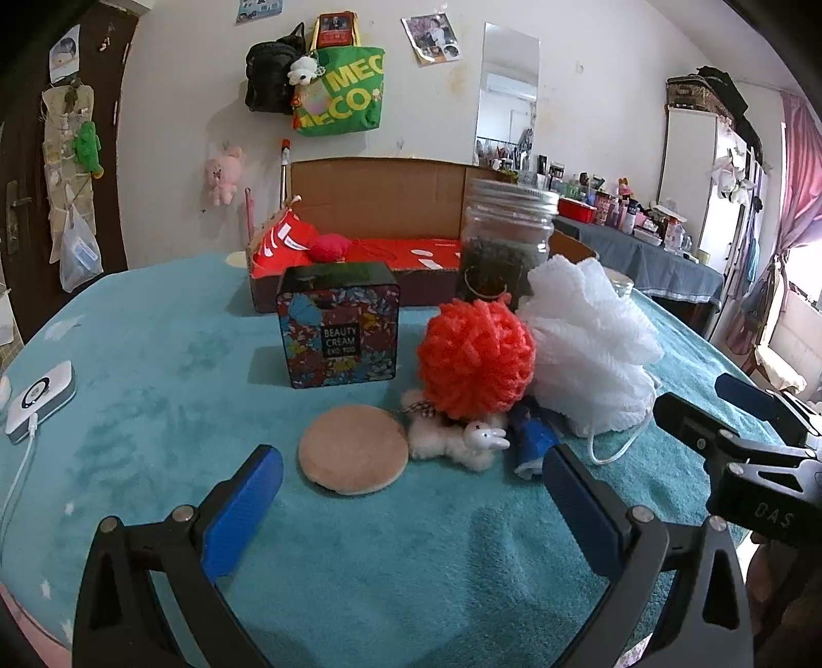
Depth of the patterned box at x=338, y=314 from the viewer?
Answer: approx. 16.8 cm
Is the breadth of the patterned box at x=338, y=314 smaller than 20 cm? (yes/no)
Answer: yes
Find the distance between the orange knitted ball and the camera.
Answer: approx. 12.8 cm
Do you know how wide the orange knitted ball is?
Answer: approx. 5.4 cm
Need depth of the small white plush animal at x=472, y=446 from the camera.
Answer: approx. 14.4 cm
